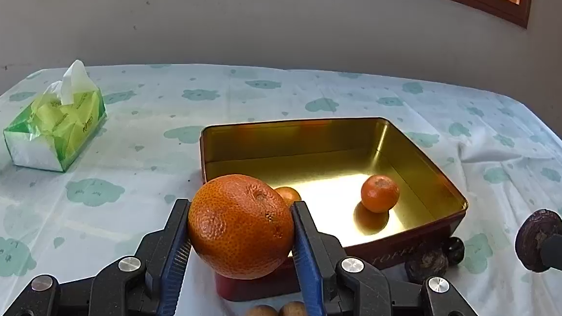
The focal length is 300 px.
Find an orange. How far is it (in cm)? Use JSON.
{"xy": [239, 222], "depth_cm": 9.7}
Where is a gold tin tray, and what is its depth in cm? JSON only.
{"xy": [325, 159], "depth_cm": 36.1}
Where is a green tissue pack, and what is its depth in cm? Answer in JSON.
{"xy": [47, 135], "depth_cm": 29.5}
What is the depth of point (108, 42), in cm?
73.3
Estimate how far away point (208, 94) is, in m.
0.514
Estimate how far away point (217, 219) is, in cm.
9.8
